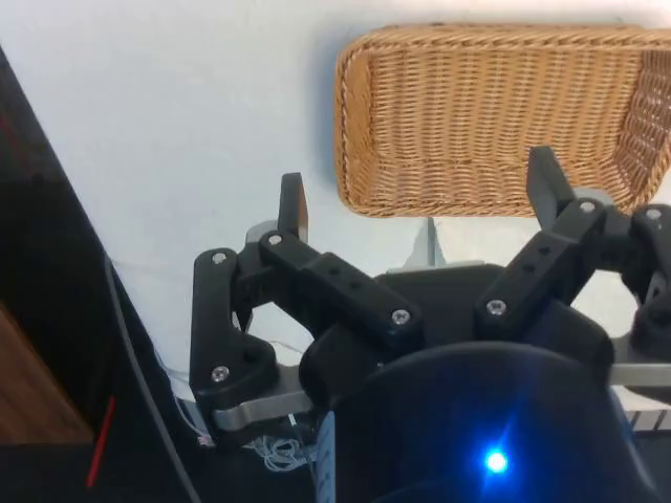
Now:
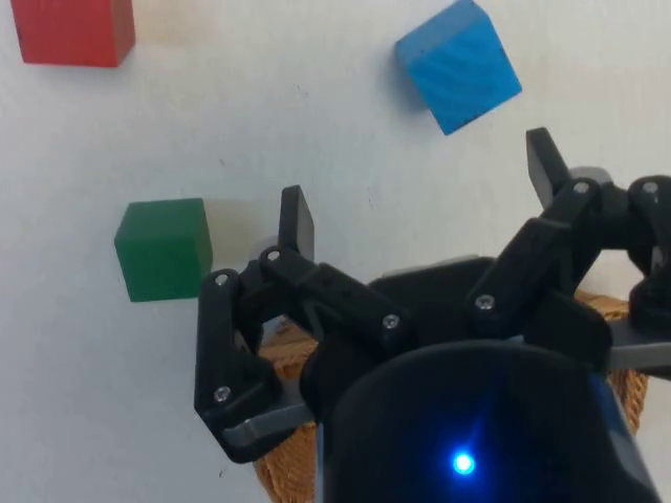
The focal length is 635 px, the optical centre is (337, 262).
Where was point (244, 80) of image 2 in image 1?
out of view
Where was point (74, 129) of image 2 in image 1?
out of view
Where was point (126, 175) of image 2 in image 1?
out of view
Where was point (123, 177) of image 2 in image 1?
out of view
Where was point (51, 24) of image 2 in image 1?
out of view
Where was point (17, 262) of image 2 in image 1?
out of view
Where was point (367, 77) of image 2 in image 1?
out of view
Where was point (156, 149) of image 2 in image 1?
out of view
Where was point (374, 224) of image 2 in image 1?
out of view
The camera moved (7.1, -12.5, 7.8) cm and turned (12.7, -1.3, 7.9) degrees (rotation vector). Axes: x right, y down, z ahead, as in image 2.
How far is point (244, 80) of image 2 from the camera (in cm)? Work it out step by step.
Match in image 1: out of view, so can't triangulate
Estimated depth ~ 39.7 cm
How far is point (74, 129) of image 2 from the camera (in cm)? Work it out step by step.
Match in image 1: out of view, so can't triangulate
Estimated depth ~ 40.9 cm
